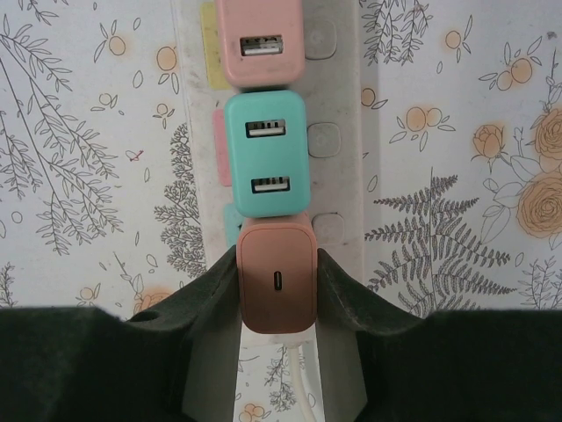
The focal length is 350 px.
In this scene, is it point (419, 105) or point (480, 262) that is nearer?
point (419, 105)

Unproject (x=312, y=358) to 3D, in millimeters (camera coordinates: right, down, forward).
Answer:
(19, 95, 219)

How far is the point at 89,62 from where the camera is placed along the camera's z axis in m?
0.170

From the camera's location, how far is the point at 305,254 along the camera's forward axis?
4.73 inches

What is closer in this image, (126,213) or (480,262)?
(126,213)

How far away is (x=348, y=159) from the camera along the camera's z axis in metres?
0.156

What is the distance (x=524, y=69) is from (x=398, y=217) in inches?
4.04

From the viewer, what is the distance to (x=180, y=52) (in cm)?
14.6

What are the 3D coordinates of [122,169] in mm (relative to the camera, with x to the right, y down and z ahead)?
(-86, -22, 184)

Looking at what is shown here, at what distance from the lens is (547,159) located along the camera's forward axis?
19.6 cm

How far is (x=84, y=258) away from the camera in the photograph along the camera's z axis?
19.4cm

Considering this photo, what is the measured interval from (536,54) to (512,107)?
28 mm

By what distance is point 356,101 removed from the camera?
0.498 ft

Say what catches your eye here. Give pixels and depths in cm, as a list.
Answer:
- pink charger [259, 40]: 10.5 cm
- teal charger [263, 154]: 11.2 cm
- power strip [342, 88]: 15.0 cm

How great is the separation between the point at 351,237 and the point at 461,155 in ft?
0.279

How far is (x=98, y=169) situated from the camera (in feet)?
0.600

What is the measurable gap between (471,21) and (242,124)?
145mm

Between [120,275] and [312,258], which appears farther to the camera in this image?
[120,275]
